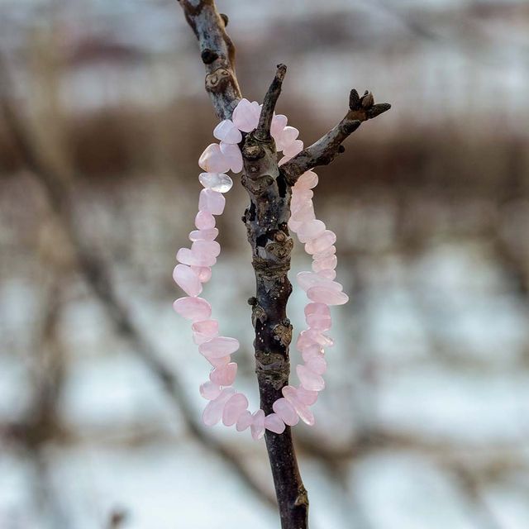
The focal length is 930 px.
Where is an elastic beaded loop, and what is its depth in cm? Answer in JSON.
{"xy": [307, 280], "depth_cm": 22.9}
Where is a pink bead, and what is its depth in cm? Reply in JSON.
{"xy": [316, 281], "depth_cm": 22.8}
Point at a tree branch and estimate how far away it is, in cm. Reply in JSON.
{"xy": [334, 136], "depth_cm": 18.5}
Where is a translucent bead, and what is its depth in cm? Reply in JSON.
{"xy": [216, 181], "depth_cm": 21.7}
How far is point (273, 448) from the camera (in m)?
0.200
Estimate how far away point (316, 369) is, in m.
0.224
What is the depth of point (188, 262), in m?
0.226
